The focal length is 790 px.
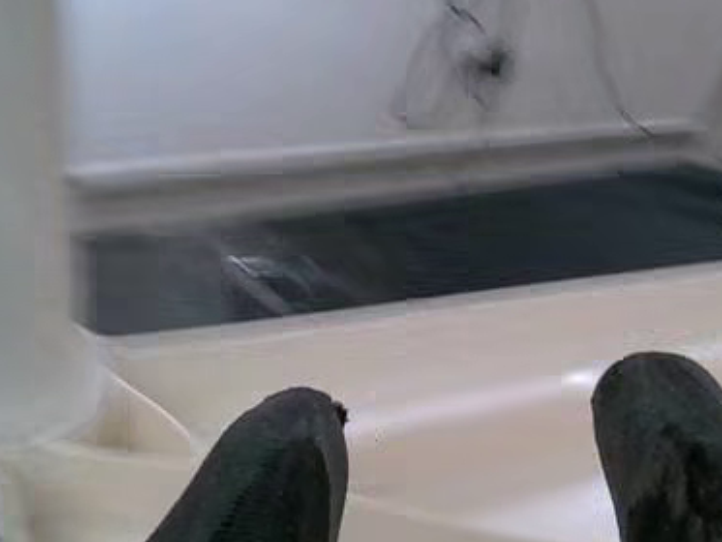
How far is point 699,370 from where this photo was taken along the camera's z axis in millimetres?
87

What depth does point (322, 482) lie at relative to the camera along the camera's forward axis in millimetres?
83

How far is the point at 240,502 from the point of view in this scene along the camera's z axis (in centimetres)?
7.1

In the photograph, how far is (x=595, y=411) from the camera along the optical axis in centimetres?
9.5

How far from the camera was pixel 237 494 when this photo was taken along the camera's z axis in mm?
72

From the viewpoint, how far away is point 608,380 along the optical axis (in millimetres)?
92
